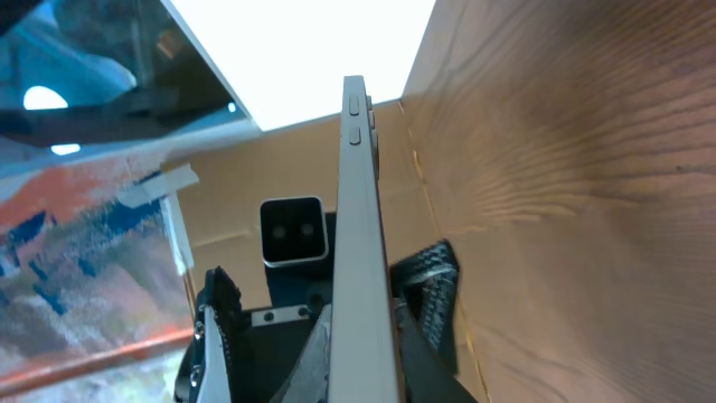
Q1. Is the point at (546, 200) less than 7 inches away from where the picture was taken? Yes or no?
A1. no

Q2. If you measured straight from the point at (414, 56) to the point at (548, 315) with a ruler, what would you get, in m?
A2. It comes to 0.502 metres.

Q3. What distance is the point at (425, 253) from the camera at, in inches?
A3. 6.2 inches, roughly.

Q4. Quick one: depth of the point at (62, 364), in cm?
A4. 81.0 centimetres.

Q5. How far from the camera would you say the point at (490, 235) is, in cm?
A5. About 57.0 centimetres from the camera.

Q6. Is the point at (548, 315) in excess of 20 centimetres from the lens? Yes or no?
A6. yes

